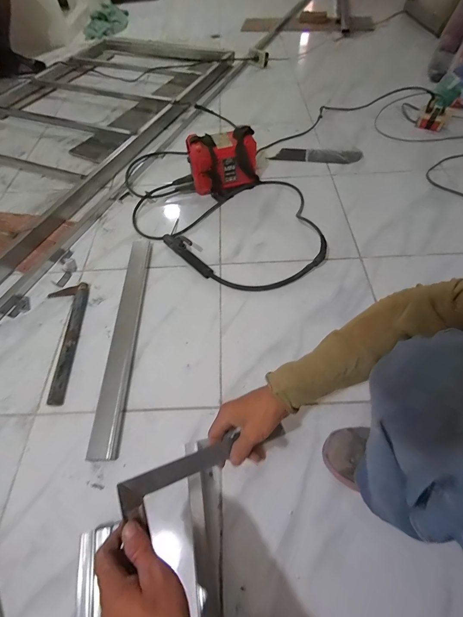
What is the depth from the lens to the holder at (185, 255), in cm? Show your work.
Edge pixels: (165, 235), (213, 275)
Real span across the view ≈ 17.7 cm
Span in the image = √((213 − 165)² + (275 − 235)²) = 62 px
Focal length ≈ 290 px
Distance = focal length × real span ÷ span in the image = 290 × 17.7 ÷ 62 = 82.8 cm
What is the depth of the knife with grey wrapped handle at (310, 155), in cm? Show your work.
Edge pixels: (275, 154), (362, 158)
Real span across the view ≈ 32.5 cm
Span in the image = √((362 − 275)² + (158 − 154)²) = 87 px
Distance = focal length × real span ÷ span in the image = 290 × 32.5 ÷ 87 = 108.3 cm
